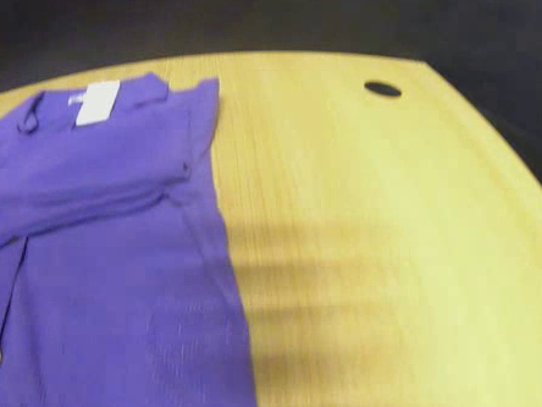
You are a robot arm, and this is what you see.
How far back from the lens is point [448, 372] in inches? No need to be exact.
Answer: 9 inches
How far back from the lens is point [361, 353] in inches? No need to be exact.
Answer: 9 inches
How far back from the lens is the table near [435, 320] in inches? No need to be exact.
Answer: 10 inches
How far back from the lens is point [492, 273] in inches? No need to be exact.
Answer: 12 inches
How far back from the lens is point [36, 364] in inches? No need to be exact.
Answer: 8 inches
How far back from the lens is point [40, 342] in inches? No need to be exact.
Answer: 8 inches
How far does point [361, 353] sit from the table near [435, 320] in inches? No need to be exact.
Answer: 3 inches
